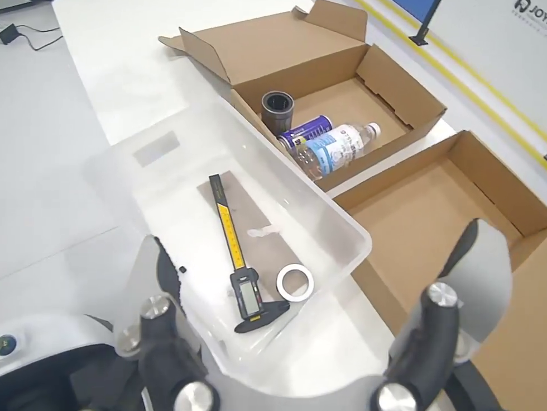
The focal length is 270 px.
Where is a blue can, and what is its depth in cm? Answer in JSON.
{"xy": [317, 127], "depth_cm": 43.8}
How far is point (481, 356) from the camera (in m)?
0.299
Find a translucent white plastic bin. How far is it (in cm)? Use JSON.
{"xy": [198, 143], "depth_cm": 40.5}
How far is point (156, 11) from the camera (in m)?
0.593
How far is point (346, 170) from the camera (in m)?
0.407
